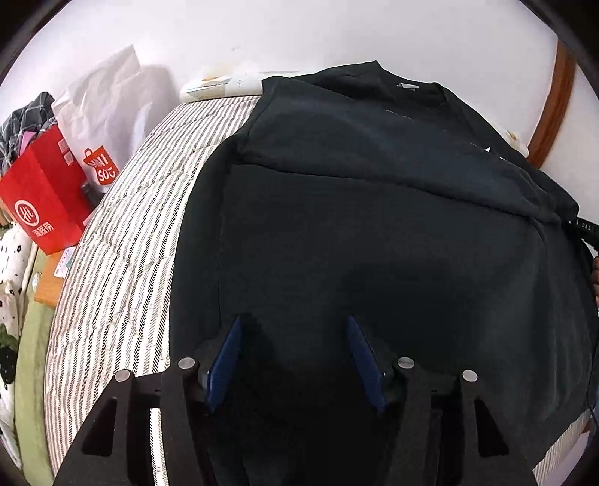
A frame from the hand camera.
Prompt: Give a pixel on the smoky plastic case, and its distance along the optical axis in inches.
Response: not found

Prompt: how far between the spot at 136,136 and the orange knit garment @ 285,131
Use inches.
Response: orange knit garment not visible

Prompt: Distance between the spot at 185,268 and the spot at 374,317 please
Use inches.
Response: 4.6 inches

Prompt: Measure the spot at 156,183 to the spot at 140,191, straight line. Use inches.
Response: 0.8 inches

